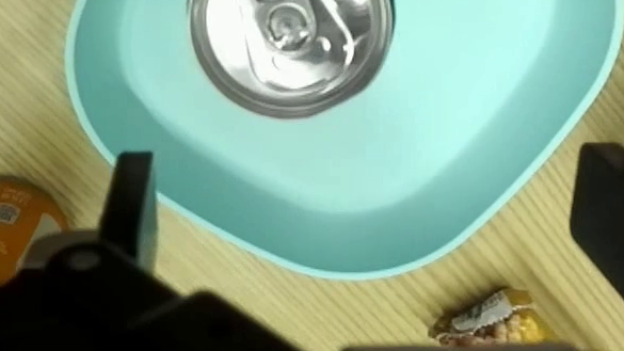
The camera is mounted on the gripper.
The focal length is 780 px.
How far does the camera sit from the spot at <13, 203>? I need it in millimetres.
331

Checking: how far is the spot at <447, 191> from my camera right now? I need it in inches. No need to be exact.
14

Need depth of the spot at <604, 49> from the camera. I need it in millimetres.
305

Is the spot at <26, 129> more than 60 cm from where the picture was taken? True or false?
false

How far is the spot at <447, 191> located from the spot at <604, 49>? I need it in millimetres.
88

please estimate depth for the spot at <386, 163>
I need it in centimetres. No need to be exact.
35

